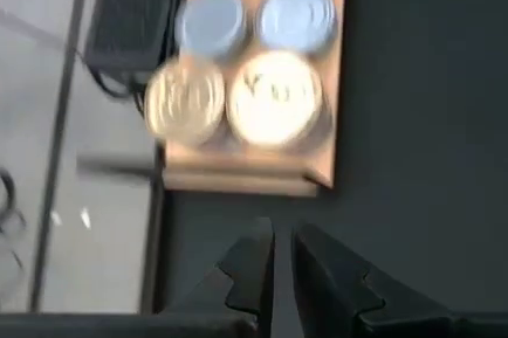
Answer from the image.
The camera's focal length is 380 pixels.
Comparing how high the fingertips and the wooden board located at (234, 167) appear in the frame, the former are lower.
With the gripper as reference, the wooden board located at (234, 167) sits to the left.
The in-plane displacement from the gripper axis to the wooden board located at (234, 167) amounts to 2.1 cm left and 7.8 cm down.
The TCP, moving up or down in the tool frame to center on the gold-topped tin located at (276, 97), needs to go 0.6 cm up.
